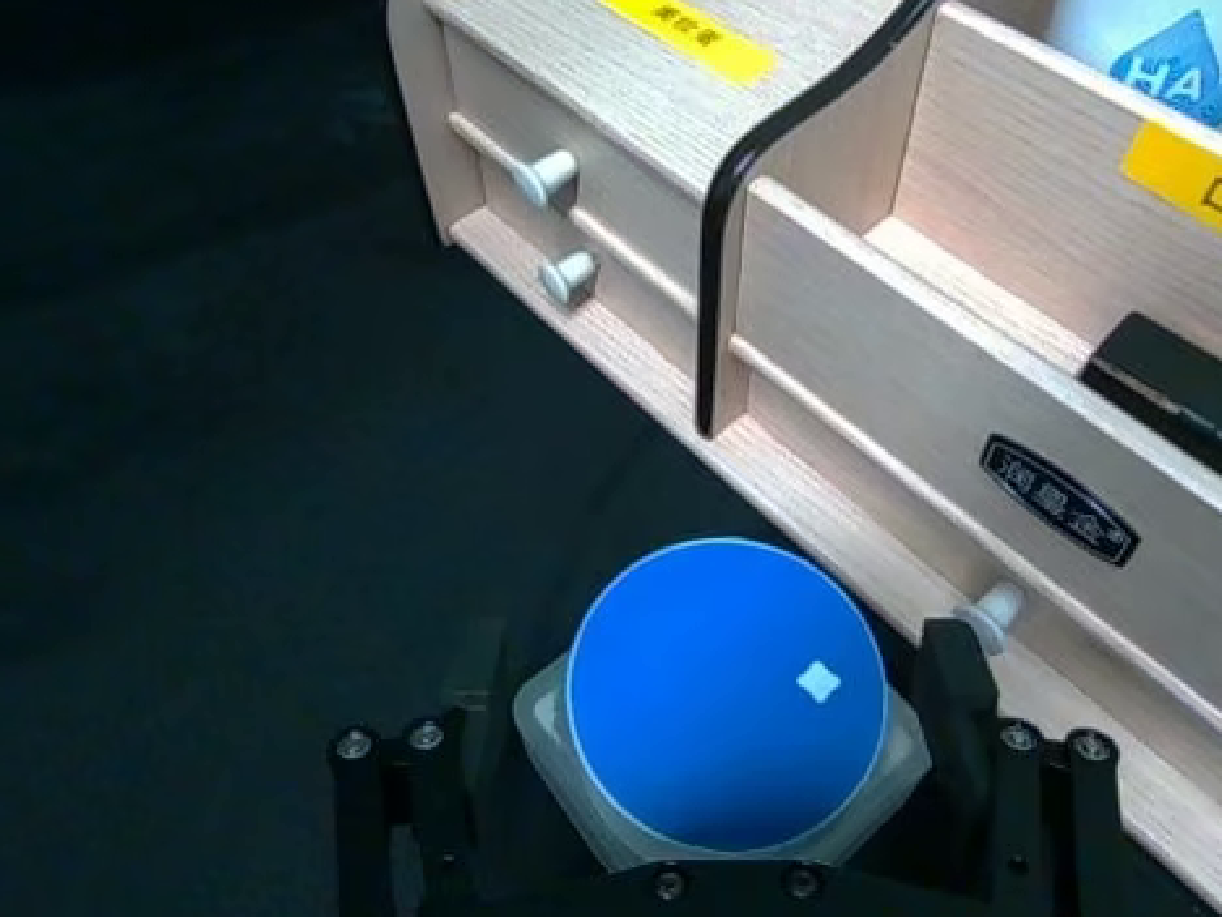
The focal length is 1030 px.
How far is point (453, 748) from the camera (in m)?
0.134
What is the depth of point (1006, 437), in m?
0.180
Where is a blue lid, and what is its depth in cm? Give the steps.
Location: (729, 688)
Opposite edges: (567, 694), (886, 694)
Size in the image = 886 - 567 = 319 px
True size ≈ 5.2 cm
Depth = focal length * true size / size in the image = 1030 * 5.2 / 319 = 16.8 cm
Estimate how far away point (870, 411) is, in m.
0.208
